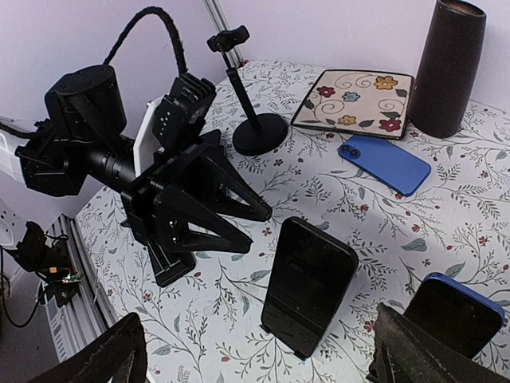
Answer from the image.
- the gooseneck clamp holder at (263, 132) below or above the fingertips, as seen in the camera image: above
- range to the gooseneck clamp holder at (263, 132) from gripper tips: 45 cm
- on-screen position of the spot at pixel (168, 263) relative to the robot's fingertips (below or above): above
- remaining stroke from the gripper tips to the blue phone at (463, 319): 2 cm
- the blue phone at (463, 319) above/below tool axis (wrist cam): 5 cm down
